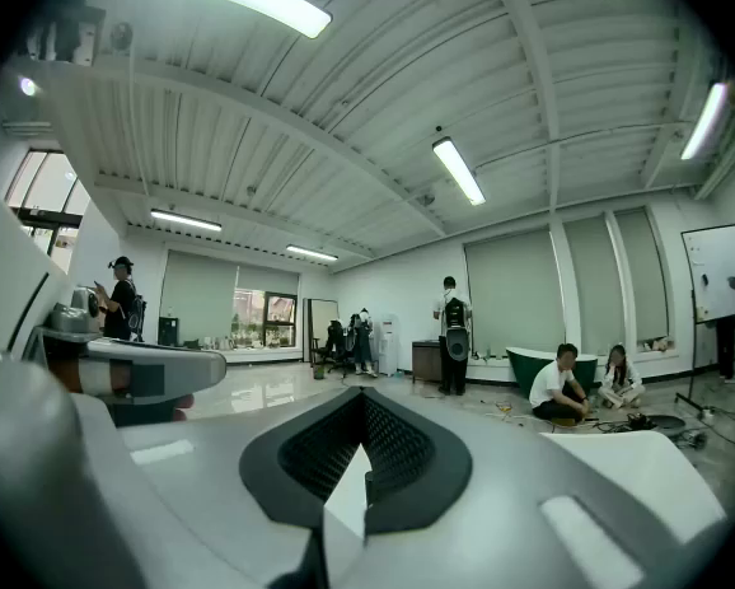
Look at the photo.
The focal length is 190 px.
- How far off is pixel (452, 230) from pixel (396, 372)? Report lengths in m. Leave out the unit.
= 3.30
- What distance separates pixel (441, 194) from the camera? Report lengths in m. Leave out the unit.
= 2.75
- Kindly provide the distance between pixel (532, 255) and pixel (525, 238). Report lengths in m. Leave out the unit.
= 0.34
